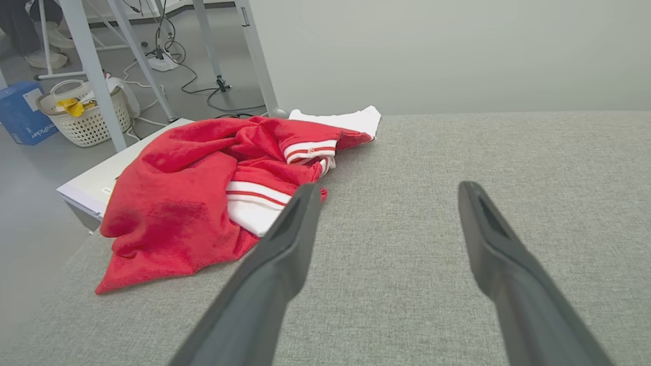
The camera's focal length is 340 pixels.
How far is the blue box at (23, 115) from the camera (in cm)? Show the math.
Real size ≈ 18.7 cm
Edges: (9, 85), (36, 143)
Size in pixels = √((36 − 9)² + (143 − 85)²) = 64 px
Distance = focal length × real size ÷ size in pixels = 340 × 18.7 ÷ 64 = 99.3 cm
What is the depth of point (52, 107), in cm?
100.3
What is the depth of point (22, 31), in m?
1.525
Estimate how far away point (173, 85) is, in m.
1.429
